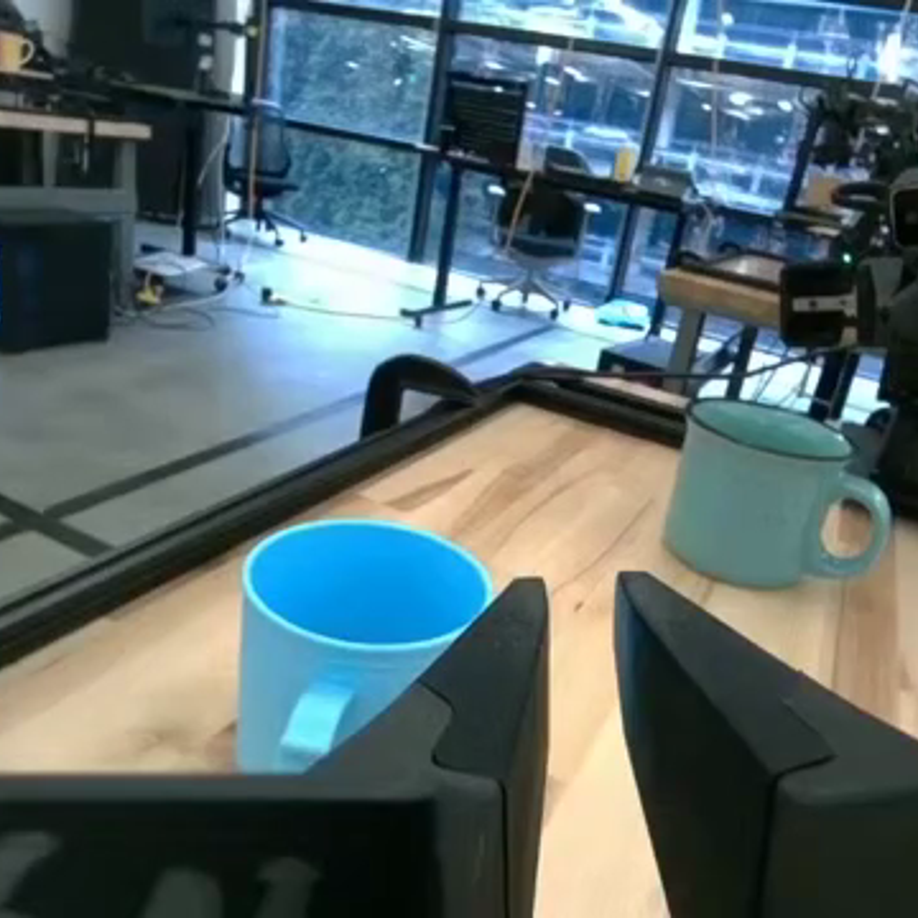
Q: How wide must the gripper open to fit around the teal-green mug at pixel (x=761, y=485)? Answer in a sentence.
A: The real-world width of the teal-green mug at pixel (x=761, y=485) is close to 141 millimetres.
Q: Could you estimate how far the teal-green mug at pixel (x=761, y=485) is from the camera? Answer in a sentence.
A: Seen from the camera, the teal-green mug at pixel (x=761, y=485) lies at a depth of 507 millimetres.
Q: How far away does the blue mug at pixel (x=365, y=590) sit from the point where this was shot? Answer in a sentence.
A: From the lens, the blue mug at pixel (x=365, y=590) is about 329 millimetres away.
